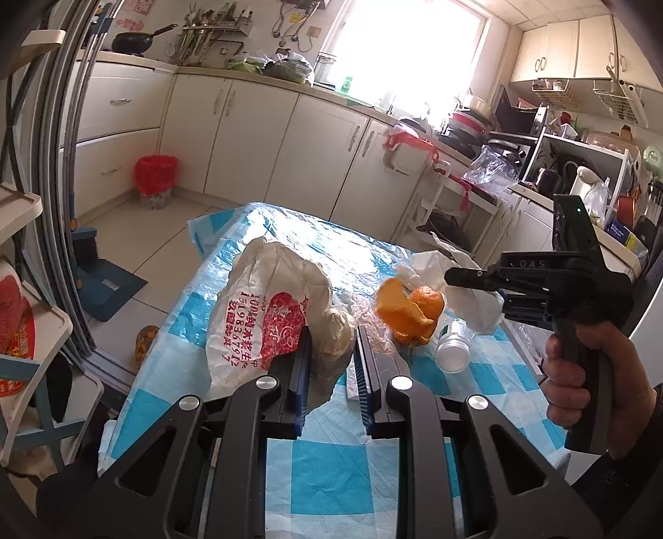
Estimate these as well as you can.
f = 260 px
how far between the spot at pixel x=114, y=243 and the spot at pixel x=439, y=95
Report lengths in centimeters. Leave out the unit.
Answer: 206.0
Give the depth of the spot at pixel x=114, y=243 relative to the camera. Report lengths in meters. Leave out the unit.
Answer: 0.759
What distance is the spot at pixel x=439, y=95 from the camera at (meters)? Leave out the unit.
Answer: 1.354
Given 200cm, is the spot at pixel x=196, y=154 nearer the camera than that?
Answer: yep
